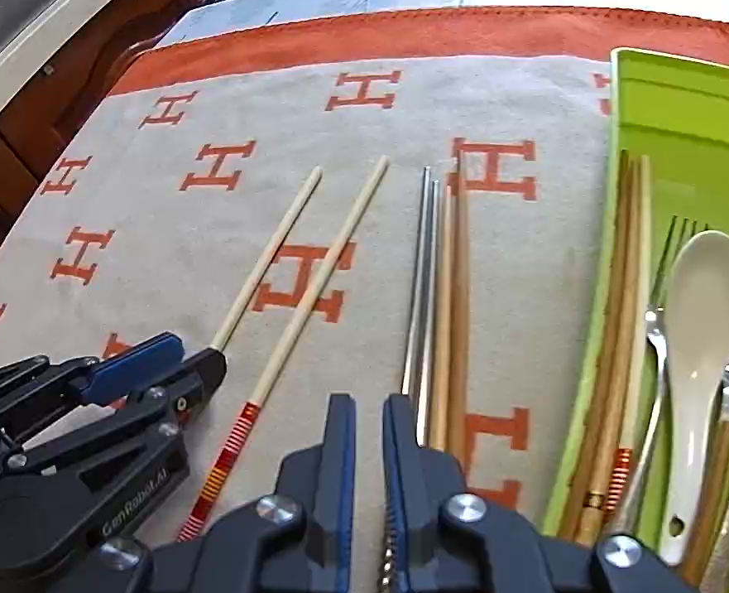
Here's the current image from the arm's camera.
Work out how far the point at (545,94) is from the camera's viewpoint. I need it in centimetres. 27.5
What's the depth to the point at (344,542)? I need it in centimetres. 7.7
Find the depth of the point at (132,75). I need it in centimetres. 44.4
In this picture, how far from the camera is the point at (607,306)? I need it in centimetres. 18.6
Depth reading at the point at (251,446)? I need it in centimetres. 20.5
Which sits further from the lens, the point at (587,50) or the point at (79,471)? point at (587,50)
